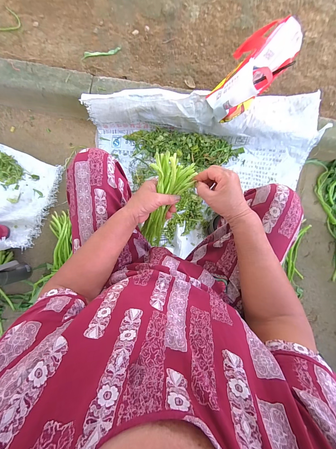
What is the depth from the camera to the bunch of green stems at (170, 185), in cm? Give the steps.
Edge pixels: (168, 151), (154, 246)
Physical span across the line of sight: about 21.2 cm
Span in pixels = sqrt((168 - 154)^2 + (246 - 151)^2) = 96 px
Focal length: about 200 px
Distance from the camera = focal length * physical span / span in pixels = 200 * 21.2 / 96 = 44.2 cm
